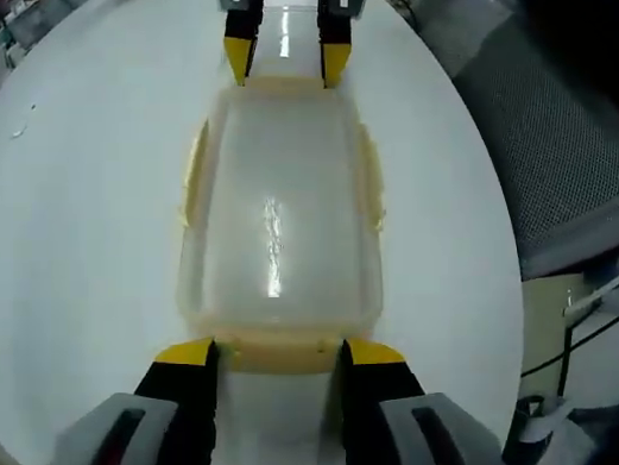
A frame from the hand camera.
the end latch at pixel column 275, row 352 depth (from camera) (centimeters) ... 11.0
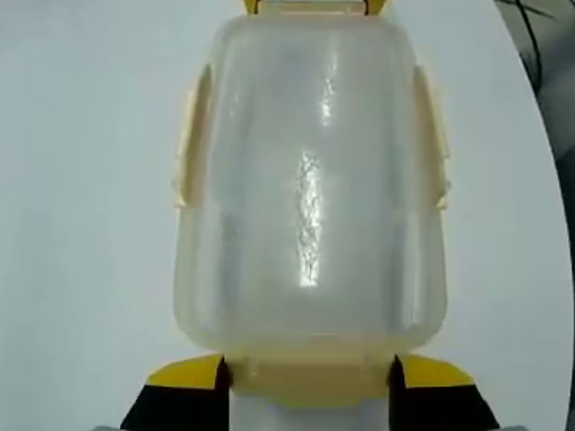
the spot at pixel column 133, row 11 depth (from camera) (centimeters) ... 30.8
